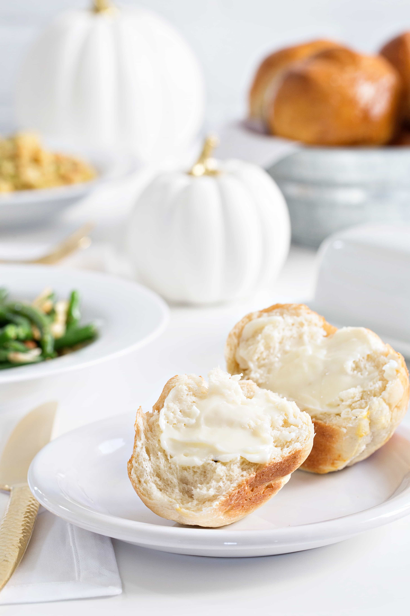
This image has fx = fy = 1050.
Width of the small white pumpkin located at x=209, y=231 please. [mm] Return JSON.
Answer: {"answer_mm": 97}
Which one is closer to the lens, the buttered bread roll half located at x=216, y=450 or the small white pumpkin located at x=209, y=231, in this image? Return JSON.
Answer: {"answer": "buttered bread roll half"}
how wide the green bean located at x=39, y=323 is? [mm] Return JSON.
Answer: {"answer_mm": 7}
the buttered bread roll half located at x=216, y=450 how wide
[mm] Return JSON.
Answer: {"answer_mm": 70}
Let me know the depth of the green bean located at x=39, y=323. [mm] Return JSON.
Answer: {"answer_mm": 555}
